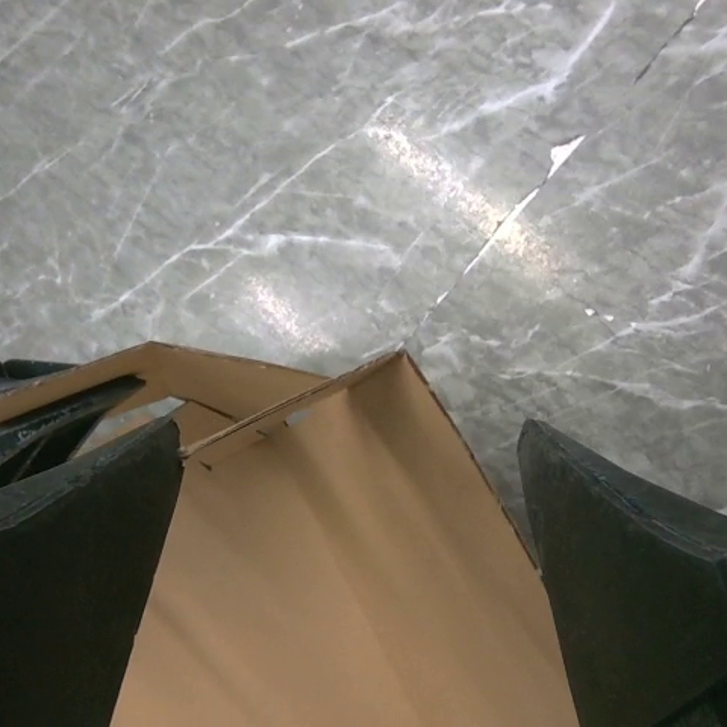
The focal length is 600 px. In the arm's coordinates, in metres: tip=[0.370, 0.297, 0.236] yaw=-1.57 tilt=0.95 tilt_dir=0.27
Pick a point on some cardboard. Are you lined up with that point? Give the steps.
Cardboard: at (347, 579)
Where the gripper would land if it went straight down: (492, 399)
Gap right in the picture: about -0.093 m
Gap up in the picture: about -0.116 m
Picture right, in the arm's axes = (cos(yaw), sin(yaw)) = (cos(-1.57), sin(-1.57)) = (0.001, -1.000)
Picture up, in the arm's axes = (-sin(yaw), cos(yaw)) = (1.000, 0.001)
Move = gap right * picture right + gap up * picture up = -0.093 * (0.001, -1.000) + (-0.116) * (1.000, 0.001) = (-0.116, 0.093) m
Goal = tip + move = (0.370, 0.297) + (-0.116, 0.093) = (0.254, 0.390) m
Distance to move = sqrt((-0.116)^2 + 0.093^2) = 0.149 m
Lined up (within 0.02 m)? 0.149 >= 0.02, so no
